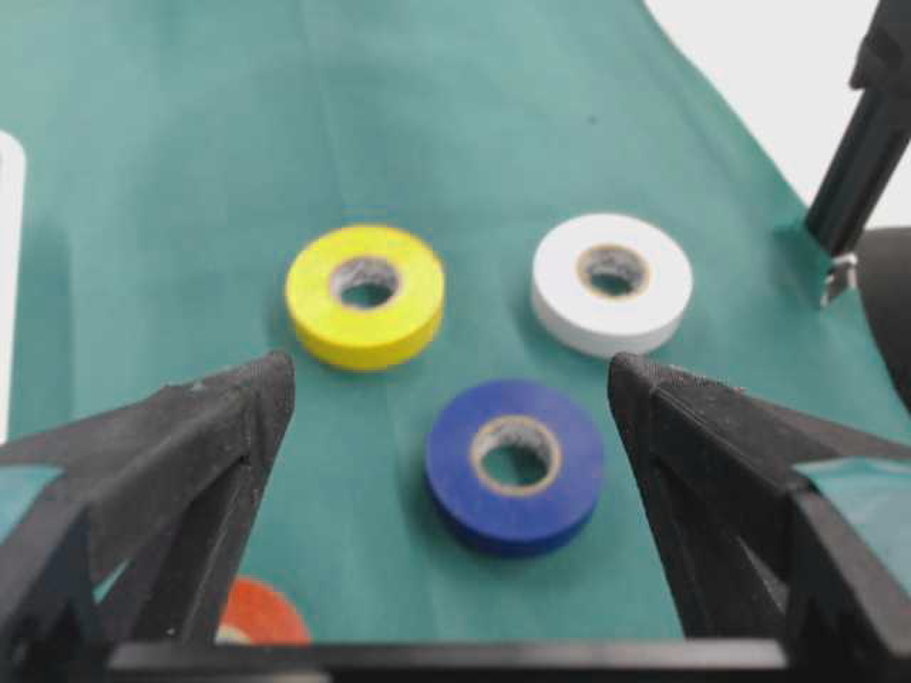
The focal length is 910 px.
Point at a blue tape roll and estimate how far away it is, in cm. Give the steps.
Location: (504, 520)
Edge pixels: (426, 468), (602, 468)
Size in the image = 602 - 426 = 176 px
Real size ≈ 7.3 cm
Depth = focal length × real size / size in the image = 910 × 7.3 / 176 = 37.7 cm
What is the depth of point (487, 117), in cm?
54.0
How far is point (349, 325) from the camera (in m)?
0.42
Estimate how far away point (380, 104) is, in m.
0.55
